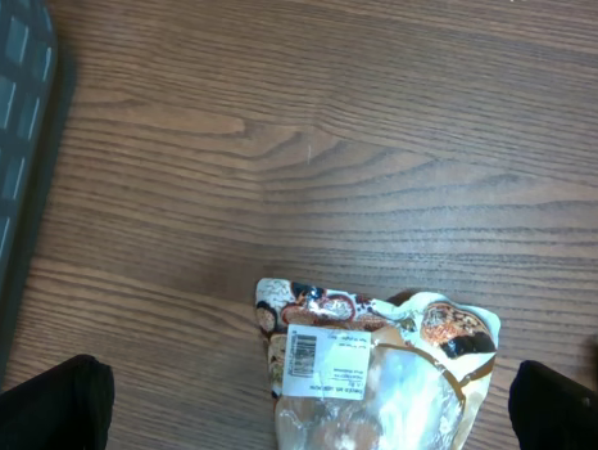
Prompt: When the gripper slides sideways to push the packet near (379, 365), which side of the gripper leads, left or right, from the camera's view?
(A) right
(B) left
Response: A

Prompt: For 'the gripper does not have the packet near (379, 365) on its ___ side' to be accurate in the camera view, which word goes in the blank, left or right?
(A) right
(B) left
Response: B

